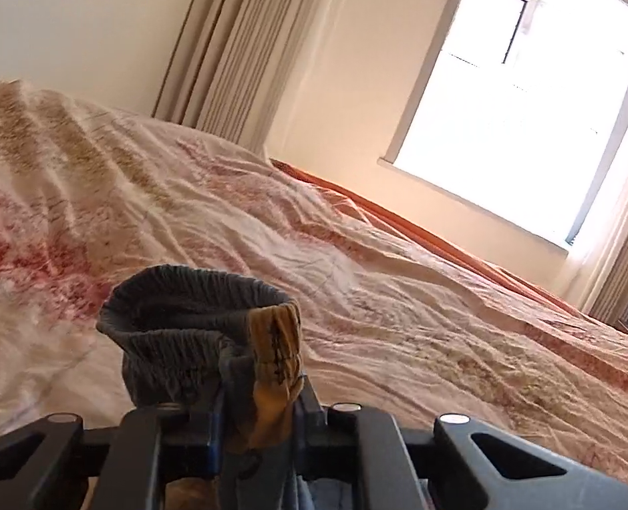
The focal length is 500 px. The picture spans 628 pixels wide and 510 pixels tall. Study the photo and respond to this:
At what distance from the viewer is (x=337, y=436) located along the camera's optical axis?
0.097m

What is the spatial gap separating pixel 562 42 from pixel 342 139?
6.288 ft

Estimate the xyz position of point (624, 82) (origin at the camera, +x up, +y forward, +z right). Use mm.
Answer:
(1227, 2886, 2258)

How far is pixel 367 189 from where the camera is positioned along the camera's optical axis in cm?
279.8

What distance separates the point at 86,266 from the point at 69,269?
1.4cm

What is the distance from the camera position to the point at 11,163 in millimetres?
400

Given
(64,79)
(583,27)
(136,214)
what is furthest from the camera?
(583,27)

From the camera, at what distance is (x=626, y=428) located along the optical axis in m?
0.484

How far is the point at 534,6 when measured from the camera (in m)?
2.995

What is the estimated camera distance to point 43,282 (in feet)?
1.001

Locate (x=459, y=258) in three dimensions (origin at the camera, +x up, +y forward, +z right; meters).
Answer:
(-0.009, 1.387, 0.419)

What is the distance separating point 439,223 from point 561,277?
84.3 cm

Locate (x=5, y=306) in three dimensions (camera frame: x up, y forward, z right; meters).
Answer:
(-0.032, 0.262, -0.189)

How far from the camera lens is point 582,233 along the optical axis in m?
2.711

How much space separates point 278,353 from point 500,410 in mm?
364

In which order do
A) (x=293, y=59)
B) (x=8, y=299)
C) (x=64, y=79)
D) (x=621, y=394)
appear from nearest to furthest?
1. (x=8, y=299)
2. (x=621, y=394)
3. (x=64, y=79)
4. (x=293, y=59)

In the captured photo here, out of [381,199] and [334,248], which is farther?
[381,199]

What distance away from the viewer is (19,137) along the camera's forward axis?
17.24 inches

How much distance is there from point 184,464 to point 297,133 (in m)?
2.767

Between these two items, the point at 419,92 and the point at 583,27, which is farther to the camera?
the point at 583,27

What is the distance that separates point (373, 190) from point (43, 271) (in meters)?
2.558

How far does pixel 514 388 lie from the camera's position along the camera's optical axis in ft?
1.553

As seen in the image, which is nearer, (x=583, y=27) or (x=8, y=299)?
(x=8, y=299)
